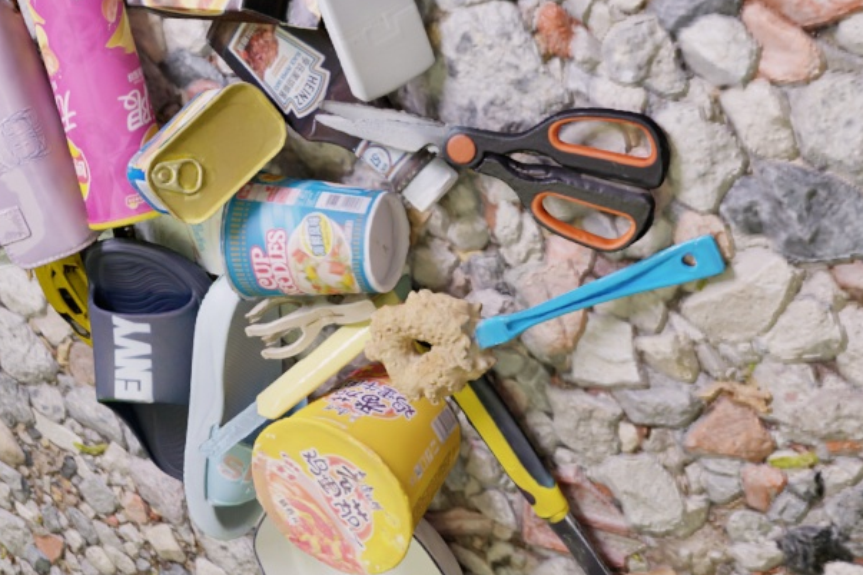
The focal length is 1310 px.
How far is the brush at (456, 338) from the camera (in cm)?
87.1
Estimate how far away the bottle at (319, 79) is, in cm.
88.6
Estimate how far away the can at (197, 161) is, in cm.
91.5
